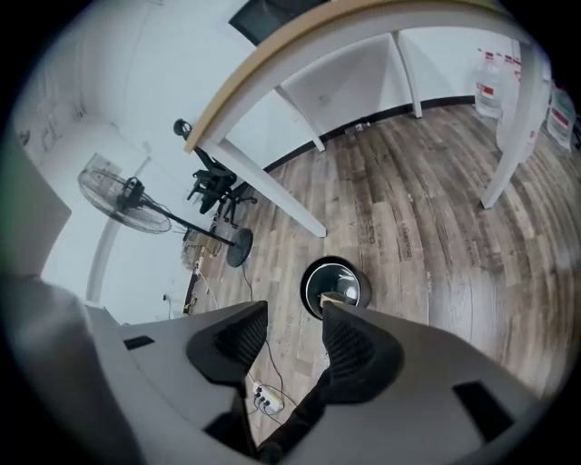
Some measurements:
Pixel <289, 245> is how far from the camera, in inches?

Approx. 41.6 in

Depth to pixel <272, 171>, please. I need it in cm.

Approx. 182.5 cm

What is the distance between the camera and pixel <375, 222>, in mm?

Approx. 724 mm

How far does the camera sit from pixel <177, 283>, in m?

Approx. 1.916 m

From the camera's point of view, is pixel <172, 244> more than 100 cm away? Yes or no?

Yes

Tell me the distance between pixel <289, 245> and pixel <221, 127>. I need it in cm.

Approx. 86.9 cm

